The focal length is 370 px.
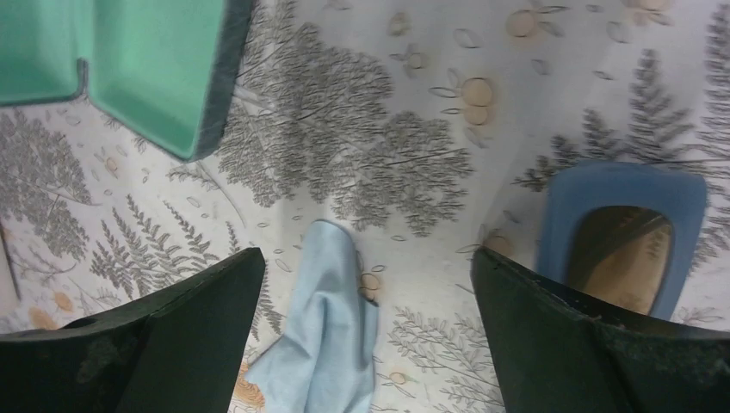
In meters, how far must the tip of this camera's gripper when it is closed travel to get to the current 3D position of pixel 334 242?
0.028

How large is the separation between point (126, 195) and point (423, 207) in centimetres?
17.7

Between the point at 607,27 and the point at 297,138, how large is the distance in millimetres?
117

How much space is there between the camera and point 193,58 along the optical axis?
164mm

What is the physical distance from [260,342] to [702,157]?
0.729 ft

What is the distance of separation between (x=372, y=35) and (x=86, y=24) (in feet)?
0.412

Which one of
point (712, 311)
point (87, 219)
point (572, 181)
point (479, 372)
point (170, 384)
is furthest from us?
point (87, 219)

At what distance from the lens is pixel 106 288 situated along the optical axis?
0.263m

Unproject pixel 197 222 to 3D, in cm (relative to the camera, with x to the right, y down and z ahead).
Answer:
(-9.4, 0.6, 20.3)

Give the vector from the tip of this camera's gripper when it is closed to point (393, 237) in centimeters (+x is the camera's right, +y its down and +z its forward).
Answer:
(1.2, -0.6, 1.3)

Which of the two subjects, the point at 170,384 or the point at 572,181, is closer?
the point at 170,384

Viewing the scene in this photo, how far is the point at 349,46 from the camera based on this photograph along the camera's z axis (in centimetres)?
13.9

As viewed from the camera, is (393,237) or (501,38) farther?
(393,237)

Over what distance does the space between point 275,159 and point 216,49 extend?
0.164 ft

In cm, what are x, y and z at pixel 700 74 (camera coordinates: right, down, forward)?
(9.5, -3.9, 10.6)

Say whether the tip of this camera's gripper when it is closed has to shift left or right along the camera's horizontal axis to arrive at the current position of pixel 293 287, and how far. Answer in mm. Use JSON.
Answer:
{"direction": "left", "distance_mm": 39}

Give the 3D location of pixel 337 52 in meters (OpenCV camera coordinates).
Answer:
(-0.012, -0.060, 0.141)

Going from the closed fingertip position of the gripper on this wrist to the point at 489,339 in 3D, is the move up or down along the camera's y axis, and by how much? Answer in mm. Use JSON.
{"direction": "down", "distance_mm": 27}

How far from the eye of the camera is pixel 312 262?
182 millimetres

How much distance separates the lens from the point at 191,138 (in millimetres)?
162

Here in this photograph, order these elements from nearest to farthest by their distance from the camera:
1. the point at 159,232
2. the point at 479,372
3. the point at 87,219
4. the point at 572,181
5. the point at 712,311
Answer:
the point at 572,181
the point at 712,311
the point at 479,372
the point at 159,232
the point at 87,219

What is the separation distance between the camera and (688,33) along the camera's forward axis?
104 millimetres

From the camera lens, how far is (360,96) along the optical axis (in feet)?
0.474

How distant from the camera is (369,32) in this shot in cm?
13.4

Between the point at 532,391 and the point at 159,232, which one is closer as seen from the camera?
the point at 532,391

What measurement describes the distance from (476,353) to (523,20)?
0.448ft

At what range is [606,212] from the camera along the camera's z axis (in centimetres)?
10.8
